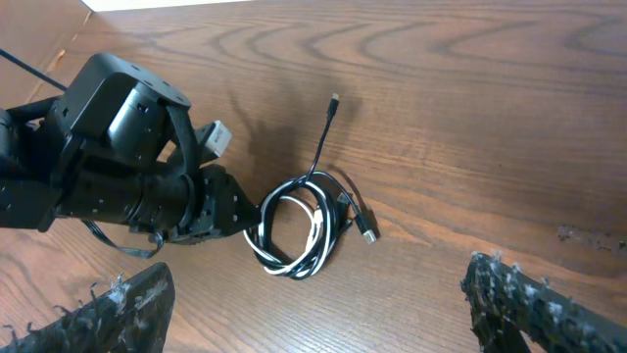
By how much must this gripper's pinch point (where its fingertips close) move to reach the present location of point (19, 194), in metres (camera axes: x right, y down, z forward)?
(-0.171, -0.023, 0.090)

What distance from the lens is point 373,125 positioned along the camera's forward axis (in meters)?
0.39

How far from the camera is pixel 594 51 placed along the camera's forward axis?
32.5 centimetres

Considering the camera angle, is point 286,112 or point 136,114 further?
point 286,112

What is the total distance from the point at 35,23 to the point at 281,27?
65.8 cm

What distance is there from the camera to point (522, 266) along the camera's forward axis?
0.910ft

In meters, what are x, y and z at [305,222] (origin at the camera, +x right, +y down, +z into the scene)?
(-0.006, 0.055, 0.372)

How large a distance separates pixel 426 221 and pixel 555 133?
0.15 meters

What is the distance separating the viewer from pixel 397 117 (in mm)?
380

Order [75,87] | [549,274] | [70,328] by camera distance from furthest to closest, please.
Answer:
[549,274]
[75,87]
[70,328]

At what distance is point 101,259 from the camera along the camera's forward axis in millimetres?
475

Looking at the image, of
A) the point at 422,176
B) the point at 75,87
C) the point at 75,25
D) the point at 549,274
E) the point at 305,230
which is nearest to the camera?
the point at 75,87

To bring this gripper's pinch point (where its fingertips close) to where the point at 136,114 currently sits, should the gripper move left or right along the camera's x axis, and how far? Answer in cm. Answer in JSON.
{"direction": "left", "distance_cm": 12.1}

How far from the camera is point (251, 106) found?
0.48 metres

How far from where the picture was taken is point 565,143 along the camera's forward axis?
0.30 metres

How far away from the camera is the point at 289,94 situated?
1.505 feet

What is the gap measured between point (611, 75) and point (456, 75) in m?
0.14

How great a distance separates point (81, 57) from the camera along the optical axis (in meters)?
0.76

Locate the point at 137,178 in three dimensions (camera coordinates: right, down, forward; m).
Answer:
(-0.139, 0.003, 0.254)

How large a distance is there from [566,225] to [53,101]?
0.43m

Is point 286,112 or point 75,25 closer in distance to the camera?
point 286,112

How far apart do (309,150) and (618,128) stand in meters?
0.31

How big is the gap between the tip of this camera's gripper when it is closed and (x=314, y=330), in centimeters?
25.8

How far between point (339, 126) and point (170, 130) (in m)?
0.22

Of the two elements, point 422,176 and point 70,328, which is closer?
point 70,328

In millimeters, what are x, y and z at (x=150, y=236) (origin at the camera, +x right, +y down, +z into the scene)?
(-167, 64, 330)

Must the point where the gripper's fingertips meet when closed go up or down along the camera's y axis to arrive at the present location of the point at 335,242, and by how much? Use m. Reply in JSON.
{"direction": "down", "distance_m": 0.038}
